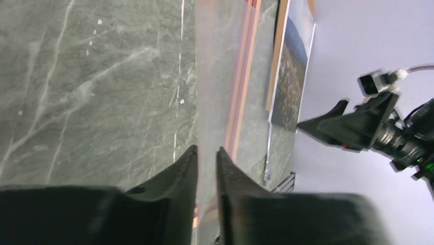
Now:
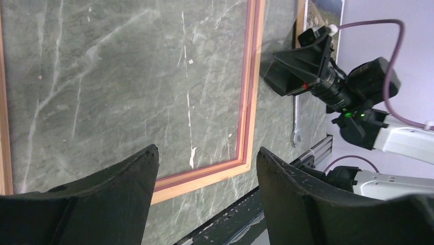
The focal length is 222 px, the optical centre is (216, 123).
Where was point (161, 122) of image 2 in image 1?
[146, 163]
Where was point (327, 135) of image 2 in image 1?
[291, 172]
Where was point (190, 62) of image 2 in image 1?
[181, 101]
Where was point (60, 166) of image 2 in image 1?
hidden
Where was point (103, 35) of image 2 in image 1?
[99, 70]
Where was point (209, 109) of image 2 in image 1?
hidden
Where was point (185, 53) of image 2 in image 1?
[177, 93]
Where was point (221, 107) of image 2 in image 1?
[204, 147]
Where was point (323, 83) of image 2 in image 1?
moved
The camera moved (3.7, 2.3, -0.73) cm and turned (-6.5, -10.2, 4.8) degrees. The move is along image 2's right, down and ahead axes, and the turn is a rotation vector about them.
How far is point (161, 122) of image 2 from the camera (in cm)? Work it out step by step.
In image 1: (146, 163)
Lens distortion: small
Corrected for the turn = (146, 163) rotated by (6.5, 10.2, -4.8) degrees = (191, 140)
Disparity in x = 191 - 161 = 30 px
Pixels from centre = 191 - 216 = -25 px
Depth = (focal length × move right - pixels from centre × move ahead) / disparity = (222 × 3.7 - (-25) × (-0.73)) / 30 = (821.4 - 18.25) / 30 = 803.15 / 30 = 26.8 cm
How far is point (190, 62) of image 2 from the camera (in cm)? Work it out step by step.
In image 1: (181, 101)
Lens distortion: small
Corrected for the turn = (181, 101) rotated by (6.5, 10.2, -4.8) degrees = (218, 77)
Disparity in x = 218 - 190 = 28 px
Pixels from centre = 218 - 216 = 2 px
Depth = (focal length × move right - pixels from centre × move ahead) / disparity = (222 × 3.7 - 2 × (-0.73)) / 28 = (821.4 - (-1.46)) / 28 = 822.86 / 28 = 29.4 cm
